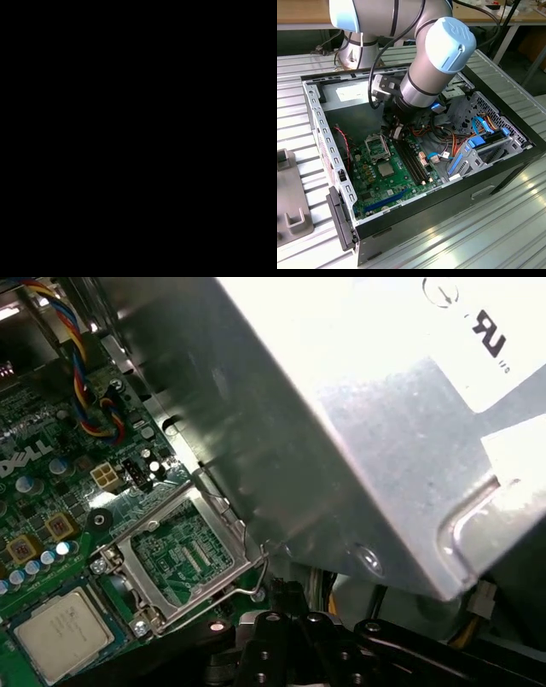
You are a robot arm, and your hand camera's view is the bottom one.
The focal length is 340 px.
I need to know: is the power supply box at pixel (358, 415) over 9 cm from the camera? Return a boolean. false
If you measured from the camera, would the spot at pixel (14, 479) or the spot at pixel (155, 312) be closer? the spot at pixel (155, 312)
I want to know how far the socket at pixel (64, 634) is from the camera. 15.2 cm
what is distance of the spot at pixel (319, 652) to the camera 9.3 cm
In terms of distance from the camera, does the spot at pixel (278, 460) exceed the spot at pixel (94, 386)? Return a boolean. false
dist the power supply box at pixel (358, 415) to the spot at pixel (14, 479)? 18.3 cm
